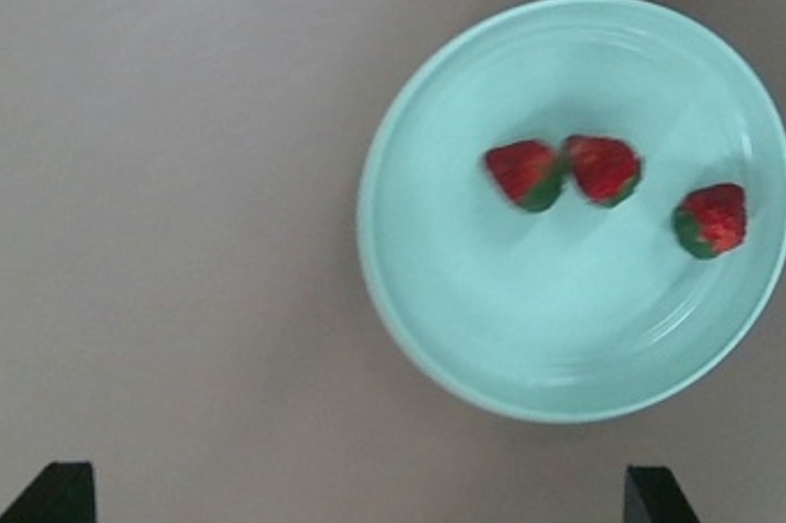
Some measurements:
> For grasp planning, which is the physically smaller object: the pale mint-green plate near (568, 314) or the red strawberry near (605, 164)?
(a) the red strawberry
(b) the pale mint-green plate
a
> The location of the red strawberry near (605, 164): how do I move the pale mint-green plate near (568, 314) there, using the camera's left/right, up/down and forward/back?
(a) 11 millimetres to the right, 73 millimetres down, 34 millimetres back
(b) 11 millimetres to the right, 73 millimetres up, 34 millimetres back
b
